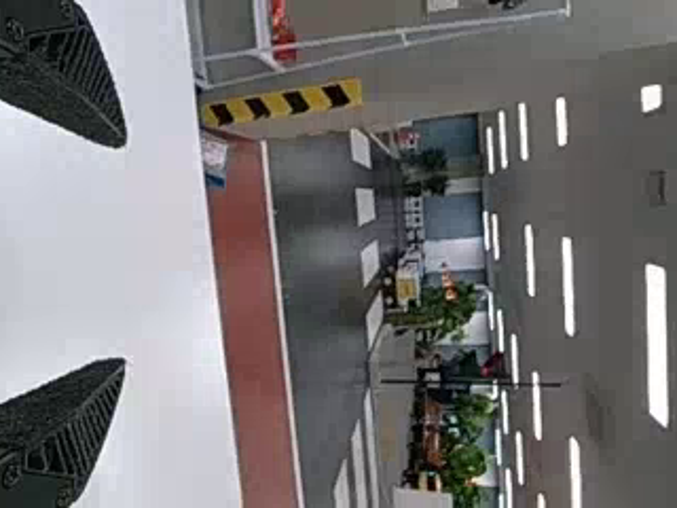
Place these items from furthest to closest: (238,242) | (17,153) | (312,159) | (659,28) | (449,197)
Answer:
(449,197) → (312,159) → (238,242) → (659,28) → (17,153)

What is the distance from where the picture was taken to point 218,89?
2.123 metres

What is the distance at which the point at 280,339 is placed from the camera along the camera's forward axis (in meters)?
3.177

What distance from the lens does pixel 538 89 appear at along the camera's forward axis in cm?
226.3

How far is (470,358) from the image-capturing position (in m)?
6.615

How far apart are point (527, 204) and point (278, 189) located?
20.225ft

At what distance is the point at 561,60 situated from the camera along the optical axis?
1.841 metres

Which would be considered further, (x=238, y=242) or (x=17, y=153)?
(x=238, y=242)

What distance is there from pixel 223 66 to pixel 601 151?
158.19 inches

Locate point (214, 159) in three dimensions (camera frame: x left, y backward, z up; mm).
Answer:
(570, -2065, 433)

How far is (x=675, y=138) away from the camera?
3.290 meters

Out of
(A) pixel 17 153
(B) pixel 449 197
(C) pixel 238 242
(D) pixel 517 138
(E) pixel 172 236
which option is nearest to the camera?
(A) pixel 17 153

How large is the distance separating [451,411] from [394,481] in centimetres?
517.6

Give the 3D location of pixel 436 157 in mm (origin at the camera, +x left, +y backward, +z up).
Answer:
(-3059, -14669, 3031)

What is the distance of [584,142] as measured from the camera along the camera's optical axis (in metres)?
5.136

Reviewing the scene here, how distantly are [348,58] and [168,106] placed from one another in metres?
1.650

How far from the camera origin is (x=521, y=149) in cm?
838.8

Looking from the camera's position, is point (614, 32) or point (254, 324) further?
point (254, 324)

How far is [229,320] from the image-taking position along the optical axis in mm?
2391

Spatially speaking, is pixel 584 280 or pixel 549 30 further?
pixel 584 280

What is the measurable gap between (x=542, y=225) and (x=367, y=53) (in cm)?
622.2

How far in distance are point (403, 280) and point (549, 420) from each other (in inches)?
129.22

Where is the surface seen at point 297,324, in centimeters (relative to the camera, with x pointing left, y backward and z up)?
(32.9, -358.1, -55.5)
